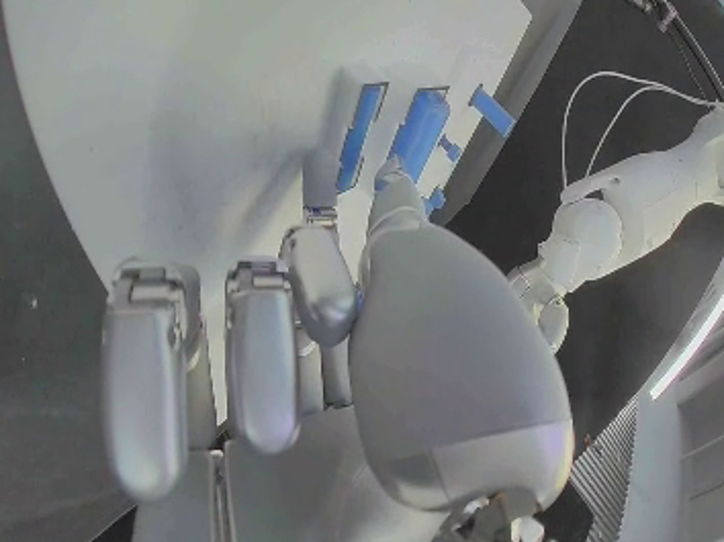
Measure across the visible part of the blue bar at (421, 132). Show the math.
Physical size: about 2.0 cm
Opposite edges: (403, 124), (436, 140)
Size in pixels = sqrt((436 - 403)^2 + (140 - 124)^2) = 37 px
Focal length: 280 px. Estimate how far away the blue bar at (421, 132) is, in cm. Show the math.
Distance = focal length * physical size / size in pixels = 280 * 2.0 / 37 = 15.1 cm
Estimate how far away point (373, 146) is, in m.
0.15
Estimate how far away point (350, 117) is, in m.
0.13
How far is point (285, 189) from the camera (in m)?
0.13
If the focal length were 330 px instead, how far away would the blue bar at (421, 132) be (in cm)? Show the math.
Distance = focal length * physical size / size in pixels = 330 * 2.0 / 37 = 17.8 cm
